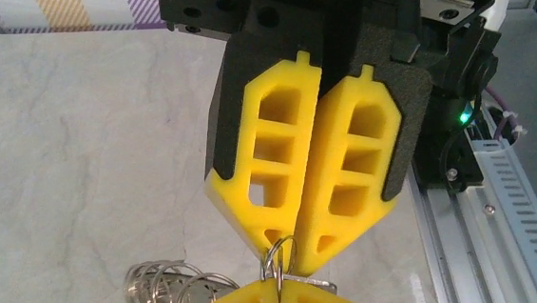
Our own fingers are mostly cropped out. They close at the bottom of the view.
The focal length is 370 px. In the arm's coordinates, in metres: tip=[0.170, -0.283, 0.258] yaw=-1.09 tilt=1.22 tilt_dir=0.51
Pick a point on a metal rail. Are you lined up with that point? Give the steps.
Metal rail: at (496, 215)
Spot straight below the gripper: below the picture
Gap right in the picture ≈ 0.208 m
Gap up in the picture ≈ 0.180 m
Picture right, in the arm's axes = (cos(yaw), sin(yaw)) = (cos(-1.09), sin(-1.09)) = (0.462, -0.887)
Picture up, in the arm's axes = (-sin(yaw), cos(yaw)) = (0.887, 0.462)
Move = gap right × picture right + gap up × picture up = 0.208 × (0.462, -0.887) + 0.180 × (0.887, 0.462) = (0.256, -0.101) m
New position = tip + move = (0.170, -0.283) + (0.256, -0.101) = (0.426, -0.384) m
Length of the move = √(0.256² + (-0.101)²) = 0.275 m
Lined up (within 0.02 m)? 0.275 ≥ 0.02, so no
